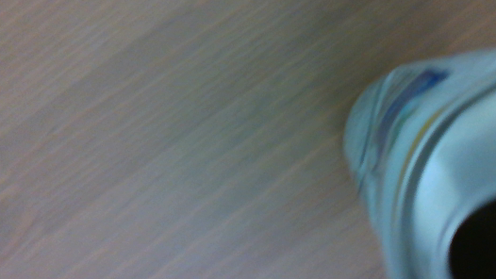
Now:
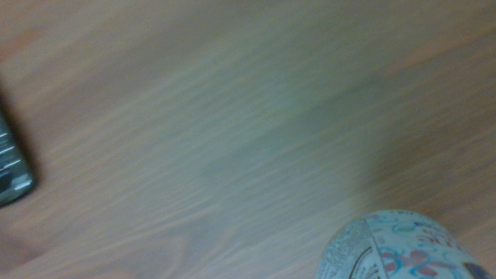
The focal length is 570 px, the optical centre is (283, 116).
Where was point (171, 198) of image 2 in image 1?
[27, 145]
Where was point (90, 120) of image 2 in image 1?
out of view
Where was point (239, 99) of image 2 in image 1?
[88, 31]
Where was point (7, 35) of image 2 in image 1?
out of view
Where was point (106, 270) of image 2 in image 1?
out of view
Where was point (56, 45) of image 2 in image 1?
out of view
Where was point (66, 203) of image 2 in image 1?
out of view
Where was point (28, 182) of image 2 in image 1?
out of view
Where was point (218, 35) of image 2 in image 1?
out of view
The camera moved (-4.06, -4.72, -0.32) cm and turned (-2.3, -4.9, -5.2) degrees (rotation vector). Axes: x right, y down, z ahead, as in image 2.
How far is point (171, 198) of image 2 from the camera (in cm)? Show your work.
In image 1: (27, 145)
Lens distortion: small
With the camera's turn undone = (27, 145) rotated by (2.3, 4.9, 5.2) degrees = (83, 101)
Disparity in y = 101 - 198 = -97 px
Pixels from centre = 101 - 116 = -15 px
Depth = (focal length * move down - pixels from centre * move ahead) / disparity = (570 * (-4.72) - (-15) * (-0.32)) / (-97) = (-2690.4 - 4.8) / (-97) = -2695.2 / (-97) = 27.8 cm
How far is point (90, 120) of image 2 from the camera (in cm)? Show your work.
In image 1: out of view, so can't triangulate
Depth by eye: about 28.3 cm
